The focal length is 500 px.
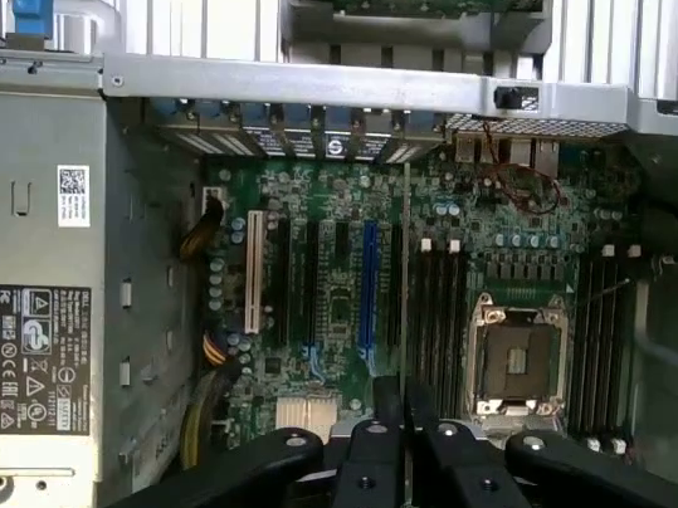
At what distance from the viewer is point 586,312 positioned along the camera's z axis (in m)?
0.371

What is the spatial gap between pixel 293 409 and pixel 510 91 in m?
0.261

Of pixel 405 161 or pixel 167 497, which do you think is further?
pixel 405 161

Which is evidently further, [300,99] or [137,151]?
[137,151]

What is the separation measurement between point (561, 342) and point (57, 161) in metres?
0.348

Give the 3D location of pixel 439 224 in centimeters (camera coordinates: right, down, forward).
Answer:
(7.5, -2.2, 36.4)

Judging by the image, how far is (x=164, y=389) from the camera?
30.2cm

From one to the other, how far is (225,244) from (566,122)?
0.781 ft

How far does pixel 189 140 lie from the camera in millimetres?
286

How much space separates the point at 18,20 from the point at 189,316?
0.200 meters

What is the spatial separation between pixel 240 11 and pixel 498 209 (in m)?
0.241

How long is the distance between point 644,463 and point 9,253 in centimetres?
43.0

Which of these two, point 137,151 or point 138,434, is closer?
point 137,151

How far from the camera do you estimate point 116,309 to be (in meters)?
0.229

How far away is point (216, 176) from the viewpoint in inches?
14.15

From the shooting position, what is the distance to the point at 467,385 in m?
0.370

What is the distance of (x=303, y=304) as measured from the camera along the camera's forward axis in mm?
363

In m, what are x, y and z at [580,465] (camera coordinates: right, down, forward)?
(0.045, 0.039, 0.090)

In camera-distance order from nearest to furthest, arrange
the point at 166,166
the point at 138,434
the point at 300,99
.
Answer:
the point at 300,99
the point at 138,434
the point at 166,166

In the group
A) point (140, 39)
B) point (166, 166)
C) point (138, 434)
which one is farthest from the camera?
point (140, 39)

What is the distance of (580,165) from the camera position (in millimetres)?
364

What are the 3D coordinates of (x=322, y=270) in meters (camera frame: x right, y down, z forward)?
(-0.012, 0.012, 0.364)

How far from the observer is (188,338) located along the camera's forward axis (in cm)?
34.7
